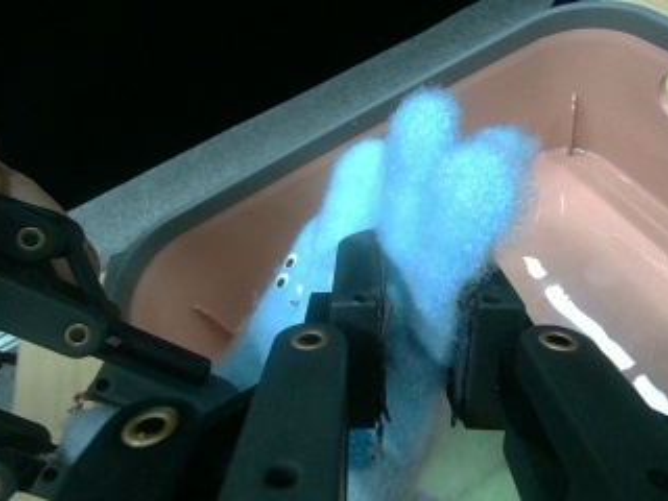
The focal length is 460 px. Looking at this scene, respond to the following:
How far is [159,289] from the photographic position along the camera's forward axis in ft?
0.739

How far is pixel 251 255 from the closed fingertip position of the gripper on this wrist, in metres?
0.146

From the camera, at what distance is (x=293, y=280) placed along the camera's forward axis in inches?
4.12

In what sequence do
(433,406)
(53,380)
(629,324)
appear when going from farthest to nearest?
(53,380) → (629,324) → (433,406)

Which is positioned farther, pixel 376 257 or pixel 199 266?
pixel 199 266

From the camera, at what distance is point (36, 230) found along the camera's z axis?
97 mm

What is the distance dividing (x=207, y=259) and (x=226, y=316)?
41 mm

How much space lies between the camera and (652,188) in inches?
8.93

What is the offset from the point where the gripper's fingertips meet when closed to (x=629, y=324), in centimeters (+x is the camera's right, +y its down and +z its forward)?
(12.1, 2.8, 9.0)

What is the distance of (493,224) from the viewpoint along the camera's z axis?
0.263 ft

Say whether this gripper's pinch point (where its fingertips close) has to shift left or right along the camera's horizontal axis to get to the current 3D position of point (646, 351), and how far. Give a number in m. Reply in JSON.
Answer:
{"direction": "right", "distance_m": 0.123}

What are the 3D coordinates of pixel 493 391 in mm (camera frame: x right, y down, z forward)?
(28, 24, 77)

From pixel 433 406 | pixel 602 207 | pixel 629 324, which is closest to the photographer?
pixel 433 406

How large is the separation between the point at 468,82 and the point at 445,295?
17.1cm

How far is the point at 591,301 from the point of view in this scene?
21.3 cm

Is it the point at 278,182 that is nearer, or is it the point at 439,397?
the point at 439,397

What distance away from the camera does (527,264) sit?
236 mm

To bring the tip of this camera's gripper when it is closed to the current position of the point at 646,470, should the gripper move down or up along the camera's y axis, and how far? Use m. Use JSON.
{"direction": "down", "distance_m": 0.016}

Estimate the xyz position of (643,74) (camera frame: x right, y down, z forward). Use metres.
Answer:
(0.142, -0.081, 0.198)

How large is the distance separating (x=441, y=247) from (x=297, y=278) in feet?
0.118

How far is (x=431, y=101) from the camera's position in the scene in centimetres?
8.9

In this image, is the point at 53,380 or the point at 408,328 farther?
the point at 53,380

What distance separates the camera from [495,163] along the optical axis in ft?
0.270

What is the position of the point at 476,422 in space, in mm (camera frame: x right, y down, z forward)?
(25, 30, 77)

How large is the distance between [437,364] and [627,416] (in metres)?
0.034

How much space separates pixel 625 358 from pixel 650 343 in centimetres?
1.3

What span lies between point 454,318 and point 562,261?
0.585ft
